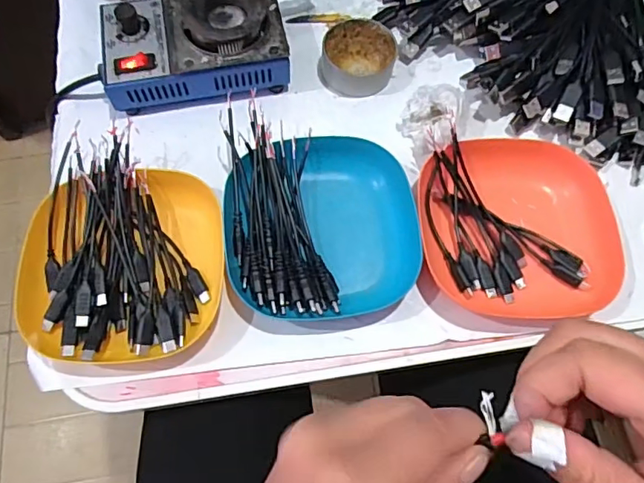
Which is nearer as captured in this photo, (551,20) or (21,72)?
(551,20)

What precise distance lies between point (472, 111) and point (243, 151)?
20.3 cm

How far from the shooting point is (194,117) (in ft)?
1.419

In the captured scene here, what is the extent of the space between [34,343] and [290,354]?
171 mm

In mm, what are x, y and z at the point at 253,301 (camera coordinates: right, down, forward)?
(-48, 41, 363)

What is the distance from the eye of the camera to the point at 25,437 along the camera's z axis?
830mm

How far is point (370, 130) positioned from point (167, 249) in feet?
0.633

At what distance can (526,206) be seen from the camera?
1.346ft

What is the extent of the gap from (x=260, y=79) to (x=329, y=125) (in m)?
0.069

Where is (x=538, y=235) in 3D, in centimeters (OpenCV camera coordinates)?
(16.3, -0.5, 40.0)

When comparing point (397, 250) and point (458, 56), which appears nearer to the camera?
point (397, 250)

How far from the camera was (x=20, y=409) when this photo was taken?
2.750 feet

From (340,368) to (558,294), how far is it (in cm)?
16.4

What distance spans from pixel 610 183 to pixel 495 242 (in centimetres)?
11.7

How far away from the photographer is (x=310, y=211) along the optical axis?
40.8 centimetres

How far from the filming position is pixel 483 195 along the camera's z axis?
0.418 metres

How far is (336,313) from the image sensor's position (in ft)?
1.192

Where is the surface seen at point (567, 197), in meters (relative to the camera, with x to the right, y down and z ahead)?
(0.185, -0.034, 0.399)

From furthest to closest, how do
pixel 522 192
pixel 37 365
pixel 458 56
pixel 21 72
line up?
pixel 21 72 > pixel 458 56 > pixel 522 192 > pixel 37 365

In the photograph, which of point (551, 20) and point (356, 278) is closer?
point (356, 278)

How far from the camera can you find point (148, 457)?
398 millimetres

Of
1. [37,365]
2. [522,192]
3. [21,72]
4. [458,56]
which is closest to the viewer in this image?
[37,365]

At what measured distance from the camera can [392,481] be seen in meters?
0.182
